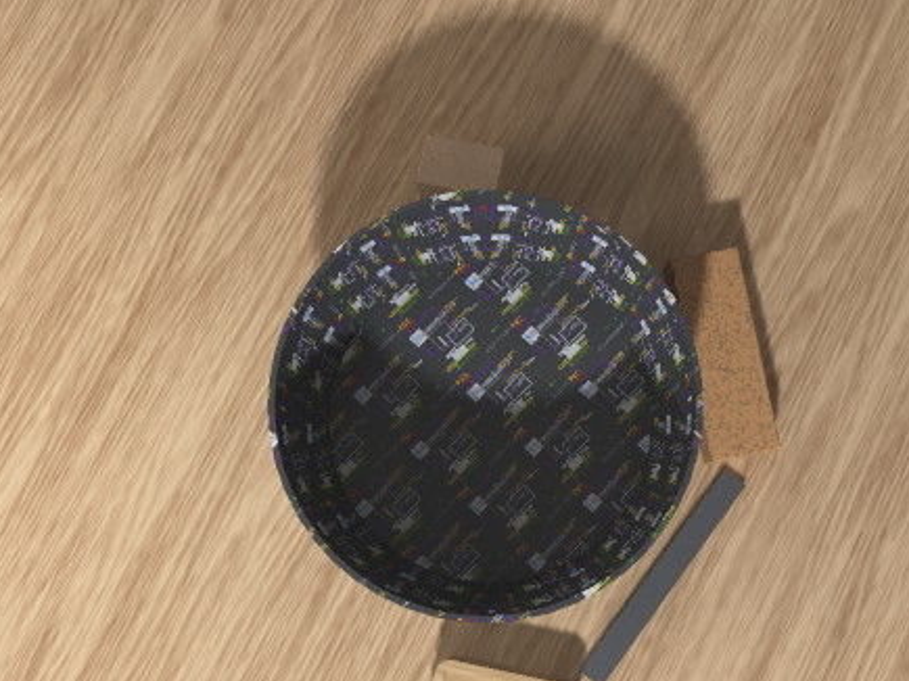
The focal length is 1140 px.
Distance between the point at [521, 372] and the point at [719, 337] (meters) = 0.130 metres
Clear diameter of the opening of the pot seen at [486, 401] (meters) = 0.232 metres
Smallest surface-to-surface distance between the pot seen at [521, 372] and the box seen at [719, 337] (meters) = 0.018 metres
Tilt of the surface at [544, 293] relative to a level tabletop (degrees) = 0 degrees
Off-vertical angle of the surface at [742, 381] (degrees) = 90 degrees
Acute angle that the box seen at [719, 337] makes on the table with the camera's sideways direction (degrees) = 80 degrees
